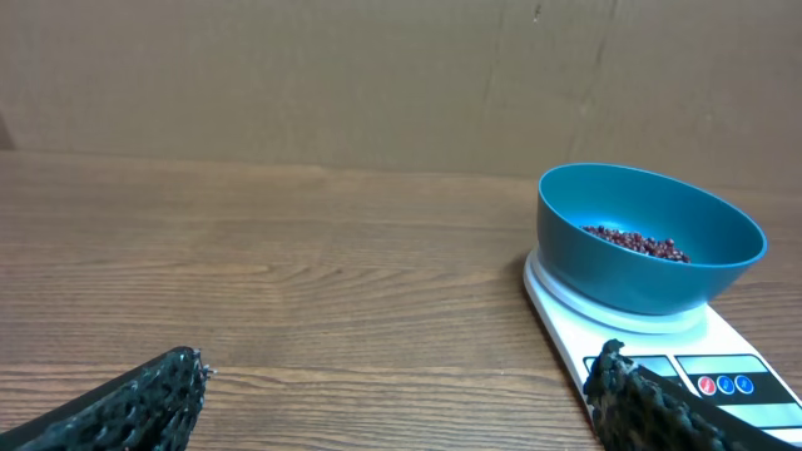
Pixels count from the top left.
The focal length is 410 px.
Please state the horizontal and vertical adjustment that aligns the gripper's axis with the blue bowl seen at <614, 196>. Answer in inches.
Aligning the claw with the blue bowl seen at <614, 196> in the gripper frame takes 8.4 in right and 3.1 in down.
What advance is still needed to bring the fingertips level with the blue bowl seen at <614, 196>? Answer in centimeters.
31.0 cm ahead.
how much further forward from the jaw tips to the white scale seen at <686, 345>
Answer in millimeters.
Looks like 167 mm.
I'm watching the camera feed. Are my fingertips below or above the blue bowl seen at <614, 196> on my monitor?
The fingertips appear below the blue bowl seen at <614, 196> in the picture.
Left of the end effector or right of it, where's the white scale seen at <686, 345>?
Should be right.
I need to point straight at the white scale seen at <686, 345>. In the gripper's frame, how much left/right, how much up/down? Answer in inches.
The gripper should go 8.6 in right and 5.7 in down.
